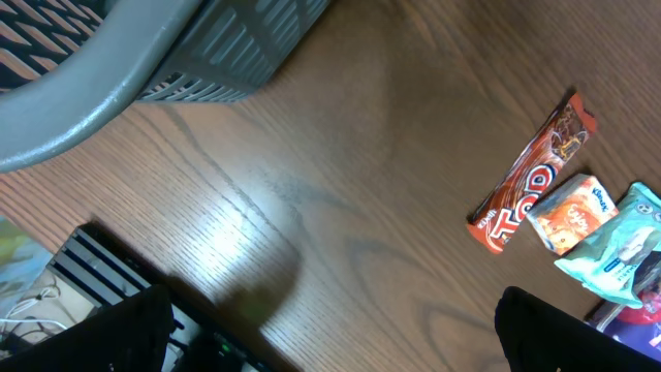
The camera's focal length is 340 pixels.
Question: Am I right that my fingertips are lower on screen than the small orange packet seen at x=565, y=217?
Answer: yes

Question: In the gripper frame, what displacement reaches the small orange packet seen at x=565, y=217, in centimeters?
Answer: right 23.4 cm, down 10.3 cm, forward 21.7 cm

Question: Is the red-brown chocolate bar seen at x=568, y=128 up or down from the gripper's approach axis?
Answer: down

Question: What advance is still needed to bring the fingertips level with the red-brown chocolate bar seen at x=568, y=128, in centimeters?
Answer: 25.8 cm

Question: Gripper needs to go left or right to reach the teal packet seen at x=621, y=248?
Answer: right

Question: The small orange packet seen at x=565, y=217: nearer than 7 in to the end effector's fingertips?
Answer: no

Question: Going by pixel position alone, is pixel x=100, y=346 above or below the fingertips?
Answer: below

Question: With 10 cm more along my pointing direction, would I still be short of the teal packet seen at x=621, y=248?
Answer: yes

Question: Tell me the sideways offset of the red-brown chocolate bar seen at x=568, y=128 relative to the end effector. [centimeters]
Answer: right 23.8 cm

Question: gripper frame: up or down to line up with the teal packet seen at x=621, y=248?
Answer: down

